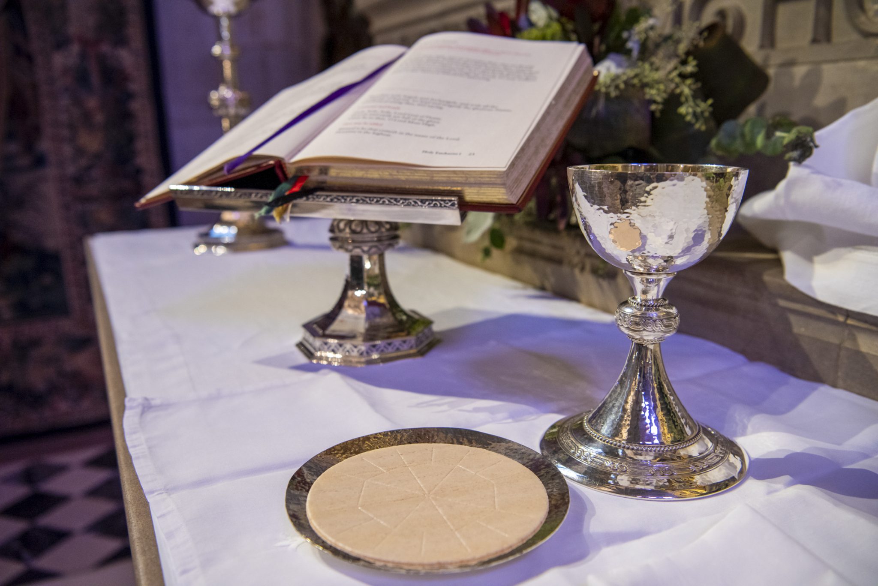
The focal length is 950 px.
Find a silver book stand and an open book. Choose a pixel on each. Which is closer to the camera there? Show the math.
Silver book stand: at (366, 275), depth ≈ 78.6 cm
Open book: at (412, 124), depth ≈ 69.2 cm
Depths: 69.2 < 78.6
Closer to the camera: open book
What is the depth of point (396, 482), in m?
0.54
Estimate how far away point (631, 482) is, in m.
0.56
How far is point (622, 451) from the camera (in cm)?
57.6
